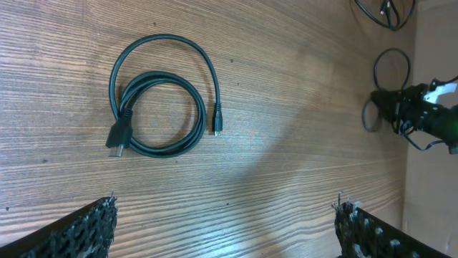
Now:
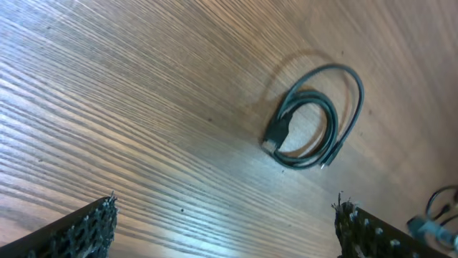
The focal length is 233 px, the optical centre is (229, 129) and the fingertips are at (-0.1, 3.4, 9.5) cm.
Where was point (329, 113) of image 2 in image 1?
[182, 84]
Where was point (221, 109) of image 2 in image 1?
[50, 144]
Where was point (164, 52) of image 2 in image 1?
out of view
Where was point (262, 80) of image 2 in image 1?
[79, 93]
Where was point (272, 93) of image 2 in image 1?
[102, 98]
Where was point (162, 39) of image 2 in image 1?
out of view
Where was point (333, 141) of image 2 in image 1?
[208, 106]
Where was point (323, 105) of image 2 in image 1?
[169, 80]
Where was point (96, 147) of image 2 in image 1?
out of view
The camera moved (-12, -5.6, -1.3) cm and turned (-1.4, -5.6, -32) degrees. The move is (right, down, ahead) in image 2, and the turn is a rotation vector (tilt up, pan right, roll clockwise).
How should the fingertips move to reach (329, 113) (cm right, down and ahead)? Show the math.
Same point in image 1: (182, 84)
Lens distortion: small
With the camera's turn undone = (182, 84) rotated by (1.4, 5.6, 32) degrees = (236, 67)
Shift in x = 236 - 329 = -93 px
Pixels from centre = 236 - 229 = 7 px
Depth = (focal length * move right - pixels from centre * move ahead) / shift = (233 * (-12) - 7 * (-1.3)) / (-93) = (-2796 - (-9.1)) / (-93) = -2786.9 / (-93) = 30.0 cm
Right of the camera = (x - centre x) * depth / focal length = (329 - 229) * 30.0 / 233 = 12.9 cm
Down from the camera = (y - centre y) * depth / focal length = (113 - 129) * 30.0 / 233 = -2.1 cm
Offset = (right, down, depth) - fingertips = (12.9, -2.1, 30.0) - (-0.1, 3.4, 9.5) = (13.0, -5.5, 20.5) cm
Between the fingers? no
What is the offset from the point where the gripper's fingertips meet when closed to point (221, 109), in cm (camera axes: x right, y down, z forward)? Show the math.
Same point in image 1: (50, 144)
Lens distortion: small
With the camera's turn undone = (50, 144) rotated by (1.4, 5.6, 32) degrees = (101, 53)
Shift in x = 101 - 221 = -120 px
Pixels from centre = 101 - 229 = -128 px
Depth = (focal length * move right - pixels from centre * move ahead) / shift = (233 * (-12) - (-128) * (-1.3)) / (-120) = (-2796 - 166.4) / (-120) = -2962.4 / (-120) = 24.7 cm
Right of the camera = (x - centre x) * depth / focal length = (221 - 229) * 24.7 / 233 = -0.8 cm
Down from the camera = (y - centre y) * depth / focal length = (109 - 129) * 24.7 / 233 = -2.1 cm
Offset = (right, down, depth) - fingertips = (-0.8, -2.1, 24.7) - (-0.1, 3.4, 9.5) = (-0.7, -5.5, 15.2) cm
Between the fingers? no
